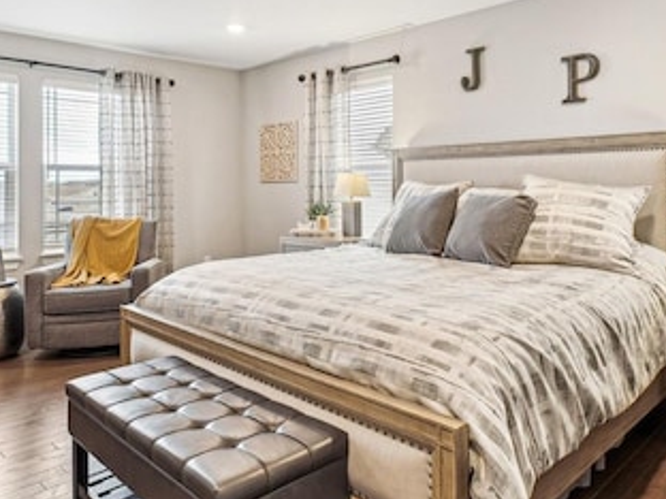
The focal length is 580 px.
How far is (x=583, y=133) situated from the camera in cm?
354

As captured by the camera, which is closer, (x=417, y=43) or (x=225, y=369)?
(x=225, y=369)

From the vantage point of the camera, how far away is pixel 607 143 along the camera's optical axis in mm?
3344

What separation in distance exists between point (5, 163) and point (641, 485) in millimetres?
4909

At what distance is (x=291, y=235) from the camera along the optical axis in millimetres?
5018

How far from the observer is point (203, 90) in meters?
5.87

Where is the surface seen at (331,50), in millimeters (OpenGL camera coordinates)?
(-3, 1821, -5159)

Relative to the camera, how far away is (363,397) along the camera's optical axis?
1750 millimetres

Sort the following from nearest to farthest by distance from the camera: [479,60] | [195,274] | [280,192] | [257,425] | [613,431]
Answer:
[257,425] < [613,431] < [195,274] < [479,60] < [280,192]

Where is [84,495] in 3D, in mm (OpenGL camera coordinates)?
(-931, -919, -2315)

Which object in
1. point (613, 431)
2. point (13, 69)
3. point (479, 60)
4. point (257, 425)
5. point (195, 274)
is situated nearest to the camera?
point (257, 425)

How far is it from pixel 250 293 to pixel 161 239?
3362 millimetres

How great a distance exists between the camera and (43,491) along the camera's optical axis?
8.16 feet

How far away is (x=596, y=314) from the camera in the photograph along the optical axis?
2213mm

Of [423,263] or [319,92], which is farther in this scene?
[319,92]

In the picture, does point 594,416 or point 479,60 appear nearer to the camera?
point 594,416

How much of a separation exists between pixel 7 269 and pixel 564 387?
14.9 ft

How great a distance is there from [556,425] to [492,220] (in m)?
1.35

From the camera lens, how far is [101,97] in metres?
5.22

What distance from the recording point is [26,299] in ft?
13.9

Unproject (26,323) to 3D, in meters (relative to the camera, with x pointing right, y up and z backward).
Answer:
(-2.16, -0.50, -4.27)

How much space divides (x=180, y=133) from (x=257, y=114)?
81cm

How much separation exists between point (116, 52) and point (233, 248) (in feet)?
7.44
